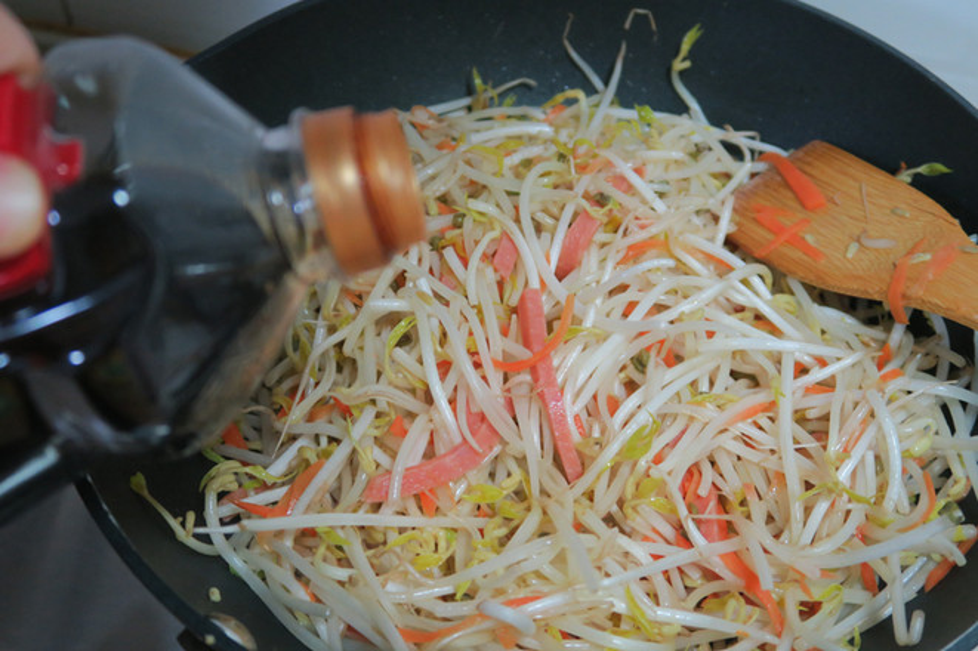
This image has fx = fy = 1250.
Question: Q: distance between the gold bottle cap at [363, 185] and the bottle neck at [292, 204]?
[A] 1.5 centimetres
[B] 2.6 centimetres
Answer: B

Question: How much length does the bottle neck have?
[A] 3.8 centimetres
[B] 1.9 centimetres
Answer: A

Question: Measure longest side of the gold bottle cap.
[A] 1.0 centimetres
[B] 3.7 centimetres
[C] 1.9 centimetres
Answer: B

